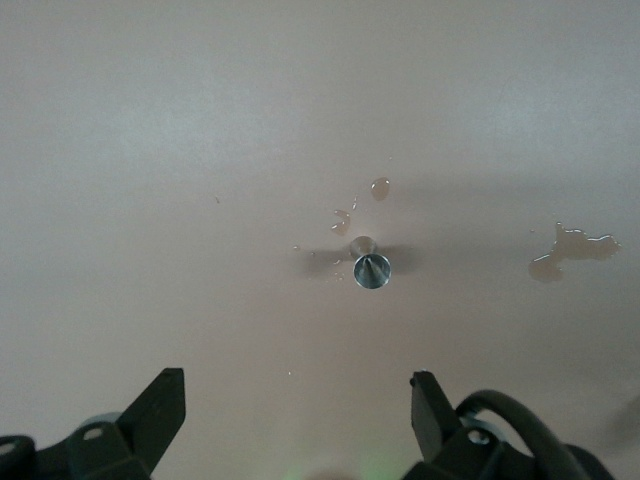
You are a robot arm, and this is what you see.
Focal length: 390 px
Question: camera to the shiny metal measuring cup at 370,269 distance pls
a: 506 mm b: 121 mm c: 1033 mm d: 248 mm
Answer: a

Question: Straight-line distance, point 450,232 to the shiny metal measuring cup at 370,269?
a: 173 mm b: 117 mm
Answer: a

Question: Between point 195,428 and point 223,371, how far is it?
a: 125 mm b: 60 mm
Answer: a

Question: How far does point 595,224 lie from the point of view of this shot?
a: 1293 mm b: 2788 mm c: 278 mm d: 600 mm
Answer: d

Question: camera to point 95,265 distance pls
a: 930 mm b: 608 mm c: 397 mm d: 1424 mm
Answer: b

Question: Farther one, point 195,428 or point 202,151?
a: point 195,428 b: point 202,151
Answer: a

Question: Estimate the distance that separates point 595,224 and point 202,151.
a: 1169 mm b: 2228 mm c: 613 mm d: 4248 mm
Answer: c

